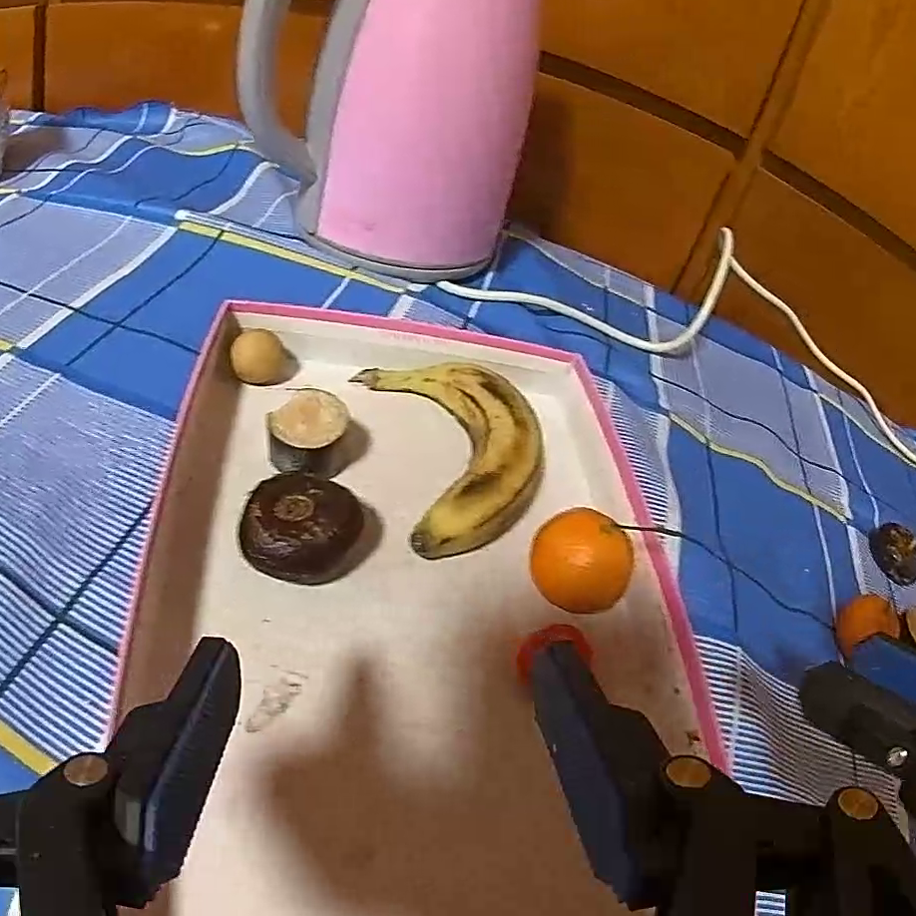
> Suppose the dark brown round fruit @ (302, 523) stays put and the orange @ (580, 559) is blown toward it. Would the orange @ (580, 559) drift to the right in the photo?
No.
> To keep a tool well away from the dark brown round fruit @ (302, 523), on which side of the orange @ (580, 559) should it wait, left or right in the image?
Right.
